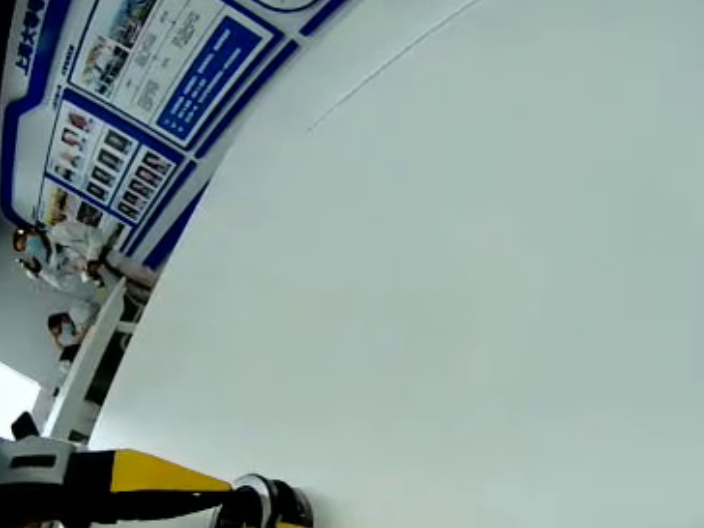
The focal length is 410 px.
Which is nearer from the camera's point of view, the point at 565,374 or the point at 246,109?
the point at 565,374

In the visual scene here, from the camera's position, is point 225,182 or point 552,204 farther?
point 225,182

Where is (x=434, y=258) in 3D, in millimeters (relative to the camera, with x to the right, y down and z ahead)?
(33, -3, 160)

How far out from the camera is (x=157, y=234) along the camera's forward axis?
3.441 metres

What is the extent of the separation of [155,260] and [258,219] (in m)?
3.848

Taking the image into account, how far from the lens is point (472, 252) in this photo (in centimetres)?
14.6

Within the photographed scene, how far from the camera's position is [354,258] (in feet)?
0.680

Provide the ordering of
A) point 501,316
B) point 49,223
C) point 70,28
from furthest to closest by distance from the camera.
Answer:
point 49,223
point 70,28
point 501,316

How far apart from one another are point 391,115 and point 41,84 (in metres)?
3.115

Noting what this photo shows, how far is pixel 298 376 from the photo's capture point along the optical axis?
0.183m

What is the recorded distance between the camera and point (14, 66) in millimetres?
1961

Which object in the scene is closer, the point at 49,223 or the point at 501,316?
the point at 501,316

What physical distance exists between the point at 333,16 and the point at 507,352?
2205 mm

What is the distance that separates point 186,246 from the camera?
646 millimetres

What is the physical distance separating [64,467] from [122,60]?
2.722m

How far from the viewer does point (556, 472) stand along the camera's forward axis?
7.9 cm

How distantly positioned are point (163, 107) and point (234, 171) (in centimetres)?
217.4

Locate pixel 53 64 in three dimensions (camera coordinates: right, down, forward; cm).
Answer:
(-189.4, -150.1, 201.9)

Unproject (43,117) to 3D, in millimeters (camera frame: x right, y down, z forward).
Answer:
(-2263, -1283, 2375)

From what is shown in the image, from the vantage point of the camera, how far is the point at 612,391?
8.1cm

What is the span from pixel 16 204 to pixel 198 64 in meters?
2.796

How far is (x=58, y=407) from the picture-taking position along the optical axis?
1.508 m

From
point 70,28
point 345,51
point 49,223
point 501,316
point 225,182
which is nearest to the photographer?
point 501,316
